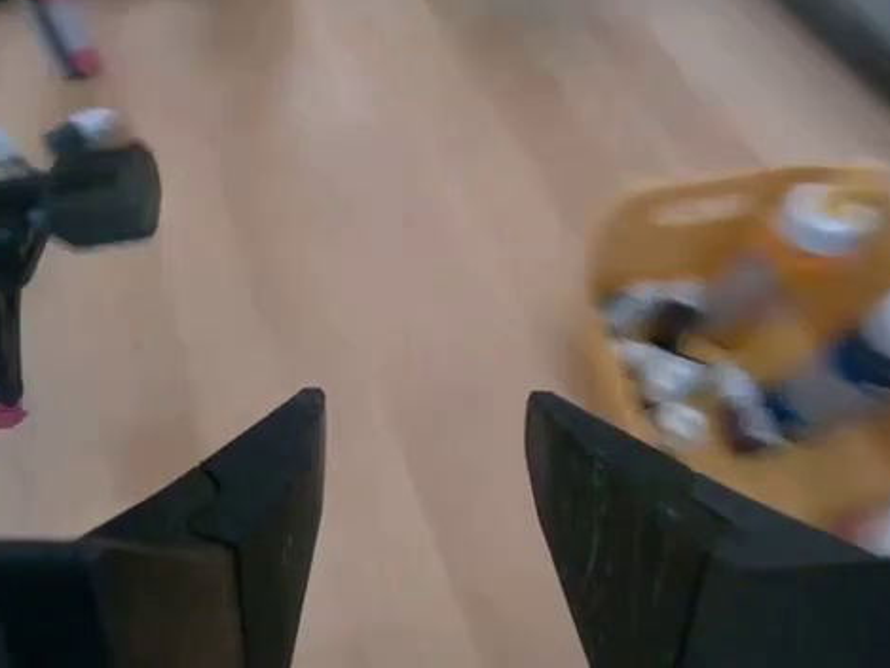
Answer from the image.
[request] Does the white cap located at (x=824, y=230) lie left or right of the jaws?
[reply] right
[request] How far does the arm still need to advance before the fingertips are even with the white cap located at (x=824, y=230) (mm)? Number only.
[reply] 149
